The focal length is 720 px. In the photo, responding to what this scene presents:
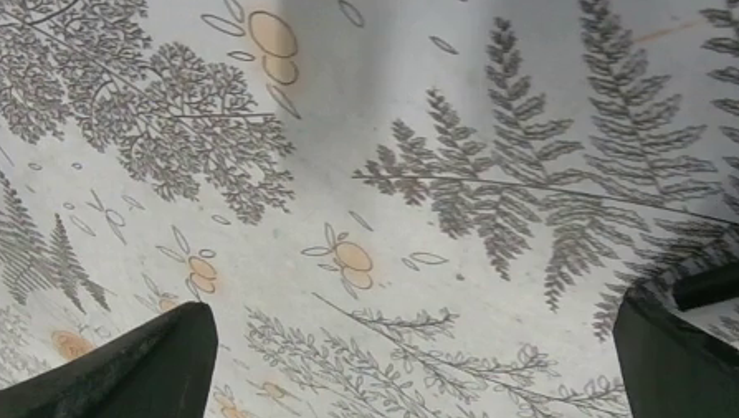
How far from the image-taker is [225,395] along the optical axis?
274 millimetres

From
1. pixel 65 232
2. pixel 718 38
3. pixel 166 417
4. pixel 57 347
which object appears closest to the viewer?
pixel 718 38

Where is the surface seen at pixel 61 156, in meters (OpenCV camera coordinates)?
(-0.089, -0.015, 0.214)

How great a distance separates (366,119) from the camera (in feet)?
0.482

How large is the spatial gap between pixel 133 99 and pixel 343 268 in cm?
6.6

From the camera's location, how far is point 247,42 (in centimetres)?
14.9

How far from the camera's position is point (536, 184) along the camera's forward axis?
0.446 feet

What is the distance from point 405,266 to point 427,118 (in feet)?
0.150

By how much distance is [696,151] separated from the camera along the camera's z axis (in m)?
0.115

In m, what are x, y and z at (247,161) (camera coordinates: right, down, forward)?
(-0.029, -0.011, 0.174)

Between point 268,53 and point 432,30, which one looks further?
point 268,53

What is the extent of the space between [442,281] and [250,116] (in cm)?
5.8

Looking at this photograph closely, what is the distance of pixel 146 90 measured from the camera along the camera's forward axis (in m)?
0.175

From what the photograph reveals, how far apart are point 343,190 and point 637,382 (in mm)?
75

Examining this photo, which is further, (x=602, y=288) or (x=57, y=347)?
(x=57, y=347)

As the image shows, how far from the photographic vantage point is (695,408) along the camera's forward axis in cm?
10.3

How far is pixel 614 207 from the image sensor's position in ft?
0.428

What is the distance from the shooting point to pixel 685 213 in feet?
0.406

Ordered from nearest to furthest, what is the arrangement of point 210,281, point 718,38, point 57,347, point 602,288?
point 718,38, point 602,288, point 210,281, point 57,347

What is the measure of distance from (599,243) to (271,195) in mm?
81

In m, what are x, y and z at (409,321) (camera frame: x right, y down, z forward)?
(0.011, 0.029, 0.186)

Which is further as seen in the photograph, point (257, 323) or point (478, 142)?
point (257, 323)

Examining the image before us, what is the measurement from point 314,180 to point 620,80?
0.077 metres
